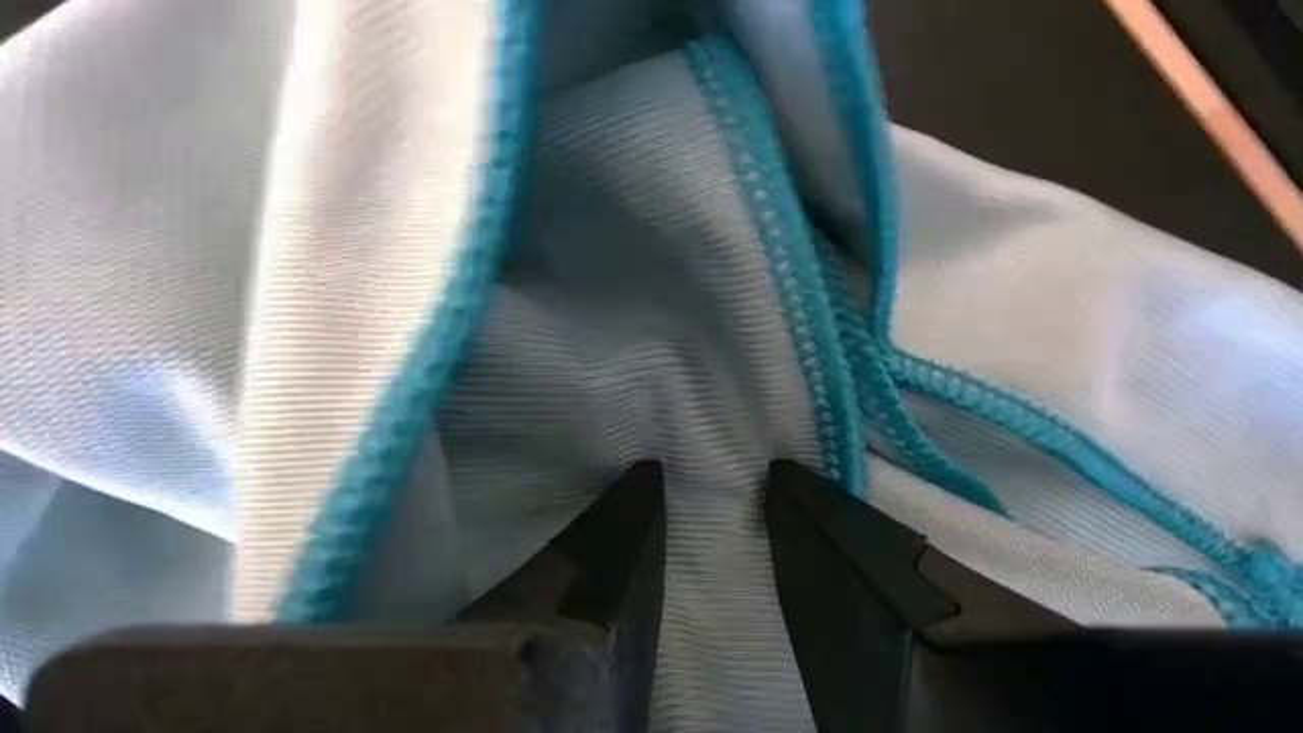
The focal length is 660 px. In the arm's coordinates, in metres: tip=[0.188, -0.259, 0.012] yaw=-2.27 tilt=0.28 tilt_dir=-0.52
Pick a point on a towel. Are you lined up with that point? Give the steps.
Towel: at (703, 436)
Going straight down, the gripper lands at: (718, 488)
Offset right in the picture ≈ -0.003 m
Offset up in the picture ≈ 0.009 m
Picture right, in the arm's axes = (cos(yaw), sin(yaw)) = (cos(-2.27), sin(-2.27)) = (-0.644, -0.765)
Picture up, in the arm's axes = (-sin(yaw), cos(yaw)) = (0.765, -0.644)
Move = offset right × picture right + offset up × picture up = -0.003 × (-0.644, -0.765) + 0.009 × (0.765, -0.644) = (0.009, -0.004) m
Goal = tip + move = (0.188, -0.259) + (0.009, -0.004) = (0.197, -0.263) m
Length of the move = √(0.009² + (-0.004)²) = 0.010 m
Lined up (within 0.02 m)? 0.010 < 0.02, so yes
